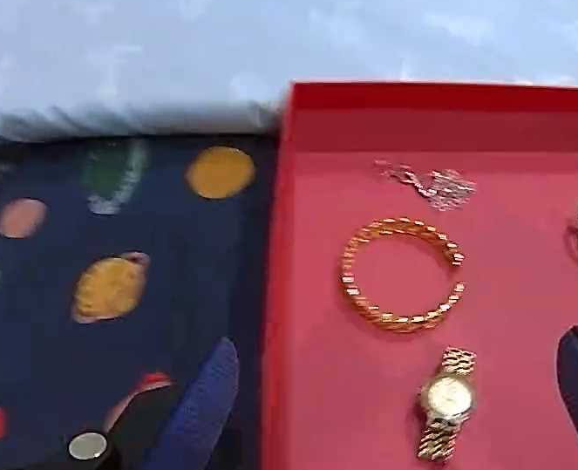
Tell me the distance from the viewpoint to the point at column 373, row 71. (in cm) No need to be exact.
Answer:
29 cm
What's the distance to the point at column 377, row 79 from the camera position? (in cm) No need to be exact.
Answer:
29 cm
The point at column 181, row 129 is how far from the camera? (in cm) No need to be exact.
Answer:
30 cm
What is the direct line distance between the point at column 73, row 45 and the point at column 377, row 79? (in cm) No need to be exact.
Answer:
20 cm
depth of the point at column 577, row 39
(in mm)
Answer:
309 mm
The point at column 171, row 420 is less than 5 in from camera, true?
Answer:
Yes
